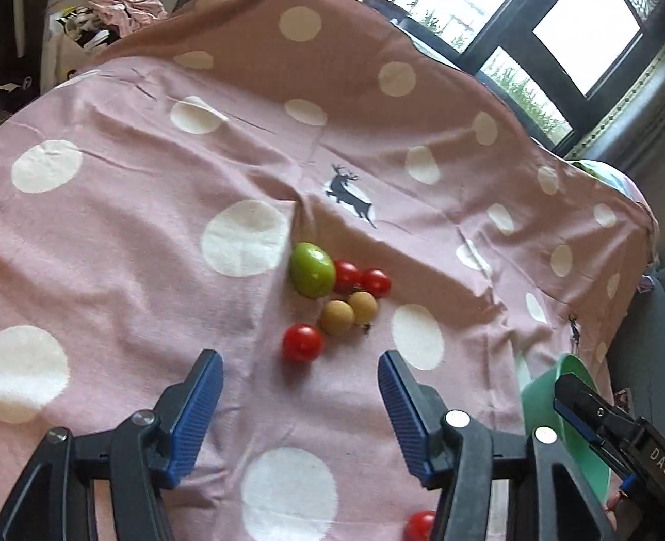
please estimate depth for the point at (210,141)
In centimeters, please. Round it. 29 centimeters
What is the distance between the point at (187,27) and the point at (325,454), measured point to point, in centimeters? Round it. 58 centimeters
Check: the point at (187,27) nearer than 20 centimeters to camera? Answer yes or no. no
